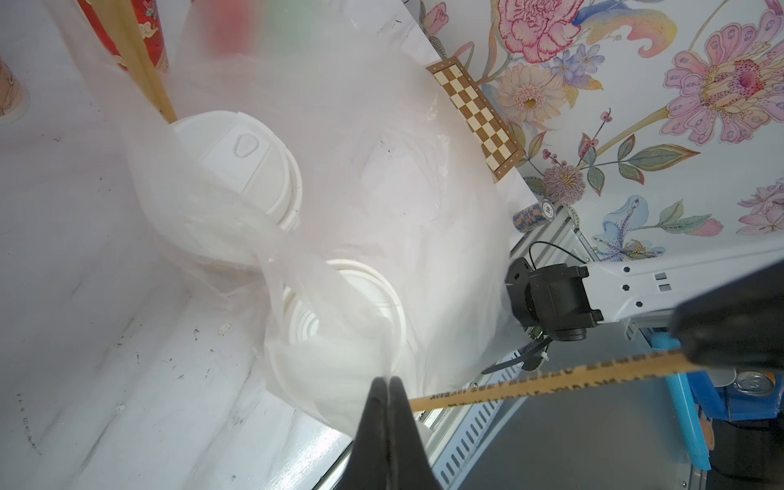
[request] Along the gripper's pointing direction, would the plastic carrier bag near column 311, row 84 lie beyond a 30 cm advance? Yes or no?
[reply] Yes
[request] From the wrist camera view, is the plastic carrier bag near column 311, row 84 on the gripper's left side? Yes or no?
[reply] Yes
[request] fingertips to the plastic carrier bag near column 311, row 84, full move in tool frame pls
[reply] 11.8 cm to the left, 9.6 cm up, 41.7 cm forward
